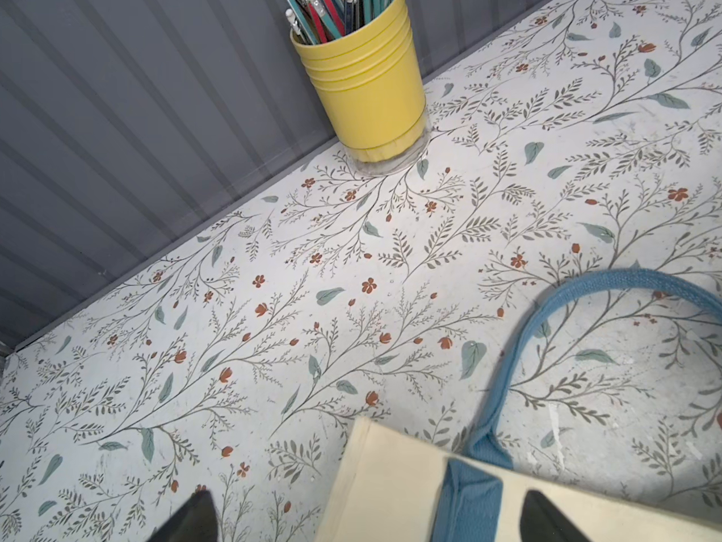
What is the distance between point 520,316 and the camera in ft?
1.027

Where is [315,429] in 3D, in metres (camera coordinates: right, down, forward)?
(-0.039, 0.129, 0.323)

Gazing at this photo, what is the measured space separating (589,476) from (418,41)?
0.508 meters

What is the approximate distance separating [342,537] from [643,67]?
502 mm

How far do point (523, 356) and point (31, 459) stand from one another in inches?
20.98

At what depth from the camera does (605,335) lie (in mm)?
282

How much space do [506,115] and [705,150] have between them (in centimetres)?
18.8

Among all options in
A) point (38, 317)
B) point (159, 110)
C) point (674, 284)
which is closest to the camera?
point (674, 284)

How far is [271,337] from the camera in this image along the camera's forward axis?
0.395 metres

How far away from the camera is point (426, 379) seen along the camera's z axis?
31.2cm

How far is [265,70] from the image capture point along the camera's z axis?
49.4 cm

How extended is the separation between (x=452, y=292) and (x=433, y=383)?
82mm

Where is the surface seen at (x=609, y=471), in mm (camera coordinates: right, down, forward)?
(160, 121, 236)

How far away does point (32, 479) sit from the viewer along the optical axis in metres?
0.409

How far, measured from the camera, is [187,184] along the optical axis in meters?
0.546

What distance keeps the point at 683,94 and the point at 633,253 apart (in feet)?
0.605

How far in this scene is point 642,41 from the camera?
1.415ft

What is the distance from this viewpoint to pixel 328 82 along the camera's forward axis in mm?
378

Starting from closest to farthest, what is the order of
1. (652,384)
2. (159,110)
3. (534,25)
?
(652,384)
(159,110)
(534,25)

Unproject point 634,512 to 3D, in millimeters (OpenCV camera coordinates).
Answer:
(151, 125, 201)

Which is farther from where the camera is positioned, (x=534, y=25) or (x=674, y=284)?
(x=534, y=25)

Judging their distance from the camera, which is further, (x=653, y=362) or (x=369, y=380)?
(x=369, y=380)

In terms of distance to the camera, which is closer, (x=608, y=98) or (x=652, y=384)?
(x=652, y=384)
